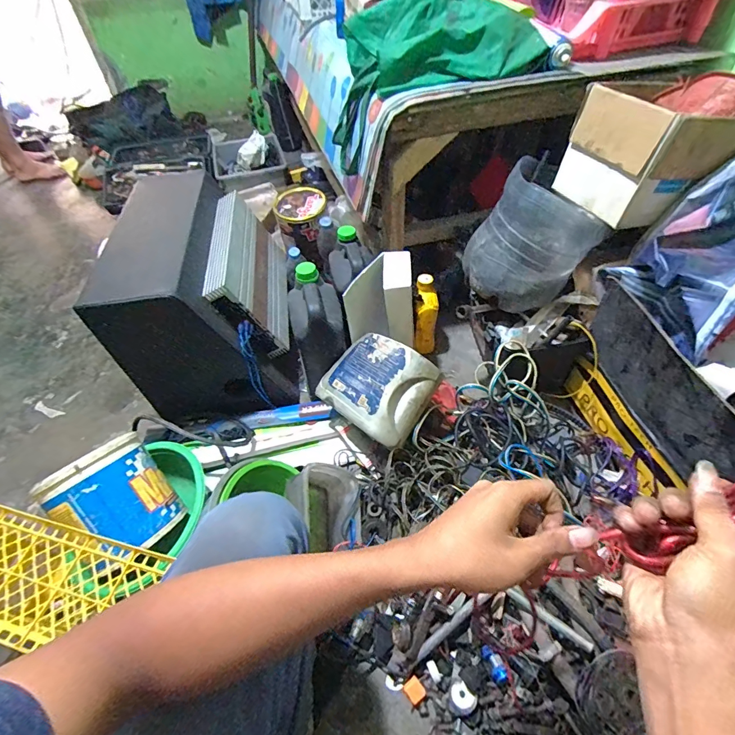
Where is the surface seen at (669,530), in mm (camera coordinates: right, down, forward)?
(216, 116, 284)

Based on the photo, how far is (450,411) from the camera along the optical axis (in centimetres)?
90.0

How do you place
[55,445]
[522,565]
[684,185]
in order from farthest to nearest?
[55,445]
[684,185]
[522,565]

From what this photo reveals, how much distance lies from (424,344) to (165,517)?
71.1 cm

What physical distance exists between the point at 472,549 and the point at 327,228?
893 mm

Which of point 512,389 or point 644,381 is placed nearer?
point 644,381

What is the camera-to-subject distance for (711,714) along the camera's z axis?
8.71 inches

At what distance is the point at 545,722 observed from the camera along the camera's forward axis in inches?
22.53

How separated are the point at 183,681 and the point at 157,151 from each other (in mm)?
2444

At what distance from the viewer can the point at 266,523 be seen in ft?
1.305

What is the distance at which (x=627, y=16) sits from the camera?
30.94 inches

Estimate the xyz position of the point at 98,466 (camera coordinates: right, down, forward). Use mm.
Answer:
(-450, 166, 665)

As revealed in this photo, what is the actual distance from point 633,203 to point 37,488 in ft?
3.649

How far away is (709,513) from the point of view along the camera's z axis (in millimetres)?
269

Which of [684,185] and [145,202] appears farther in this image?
[145,202]

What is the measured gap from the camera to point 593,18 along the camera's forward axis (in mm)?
777

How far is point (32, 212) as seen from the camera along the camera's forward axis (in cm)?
182.5

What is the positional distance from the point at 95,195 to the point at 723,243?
2.398m

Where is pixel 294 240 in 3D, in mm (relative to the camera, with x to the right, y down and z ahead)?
(-205, -358, 1119)

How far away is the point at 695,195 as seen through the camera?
2.203ft

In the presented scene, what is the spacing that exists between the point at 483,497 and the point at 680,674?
0.147m

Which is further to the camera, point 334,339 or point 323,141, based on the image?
point 323,141

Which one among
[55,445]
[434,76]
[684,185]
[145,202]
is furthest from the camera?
[55,445]
